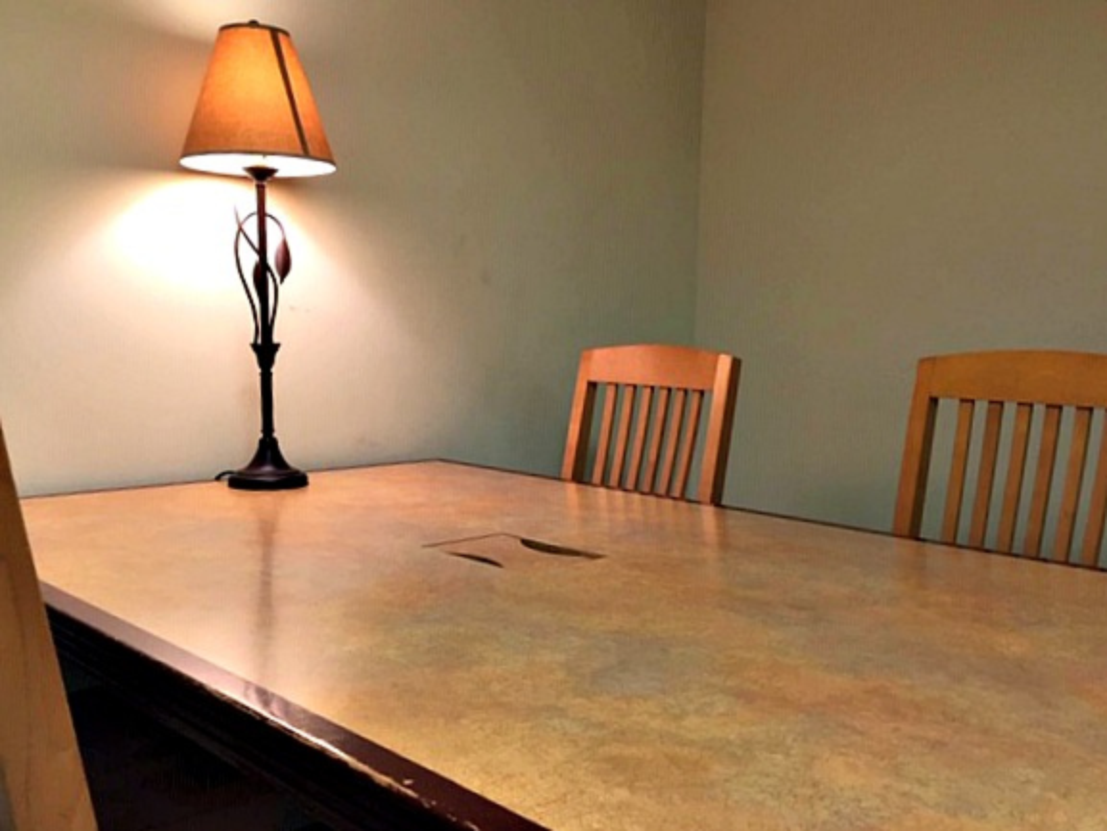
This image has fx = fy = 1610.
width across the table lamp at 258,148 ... 0.26 m
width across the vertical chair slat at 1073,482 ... 0.03 m
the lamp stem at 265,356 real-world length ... 0.59 m
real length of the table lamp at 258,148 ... 0.81 m
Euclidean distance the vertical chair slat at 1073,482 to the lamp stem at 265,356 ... 1.43 m
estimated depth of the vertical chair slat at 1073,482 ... 2.55 m
